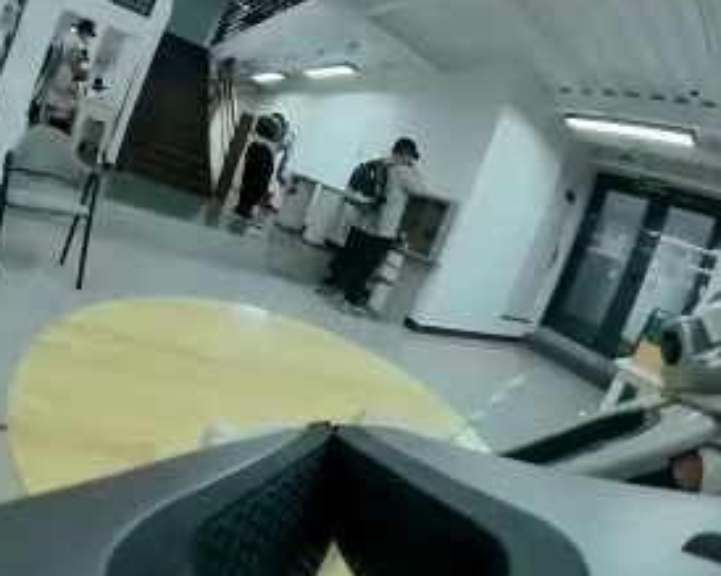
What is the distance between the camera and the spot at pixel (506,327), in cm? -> about 506.4 cm
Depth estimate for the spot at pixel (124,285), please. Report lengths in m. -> about 2.233 m
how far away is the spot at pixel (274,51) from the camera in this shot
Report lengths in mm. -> about 5117 mm
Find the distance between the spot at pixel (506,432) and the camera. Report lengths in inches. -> about 101.0 in
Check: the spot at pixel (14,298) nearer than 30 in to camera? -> no
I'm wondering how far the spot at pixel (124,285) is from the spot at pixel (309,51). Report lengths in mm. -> about 4347 mm
